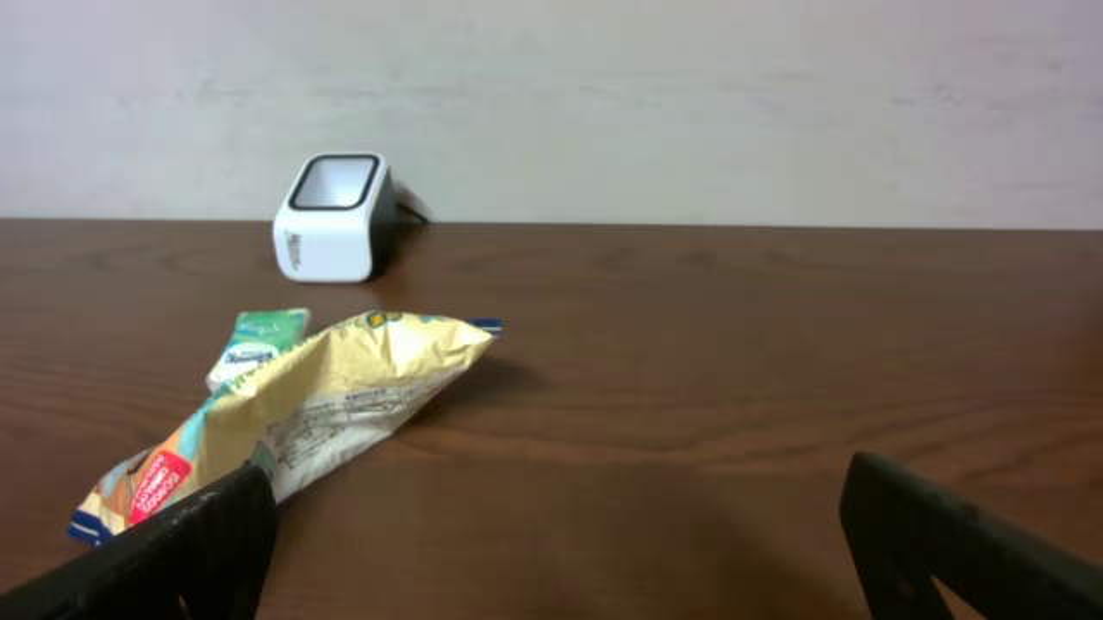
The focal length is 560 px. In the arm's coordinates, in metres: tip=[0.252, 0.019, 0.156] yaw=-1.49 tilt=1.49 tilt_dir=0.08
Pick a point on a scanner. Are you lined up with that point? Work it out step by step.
Scanner: at (333, 217)
Spot straight below the gripper: below the picture
Offset right in the picture ~ -0.189 m
Offset up in the picture ~ 0.392 m
Picture right, in the arm's axes = (cos(yaw), sin(yaw)) = (cos(-1.49), sin(-1.49)) = (0.081, -0.997)
Picture up, in the arm's axes = (-sin(yaw), cos(yaw)) = (0.997, 0.081)
Move = offset right * picture right + offset up * picture up = -0.189 * (0.081, -0.997) + 0.392 * (0.997, 0.081) = (0.376, 0.220) m
Goal = tip + move = (0.252, 0.019) + (0.376, 0.220) = (0.628, 0.239) m
Length of the move = sqrt(0.376**2 + 0.220**2) = 0.436 m
Lined up (within 0.02 m)? 0.436 >= 0.02, so no
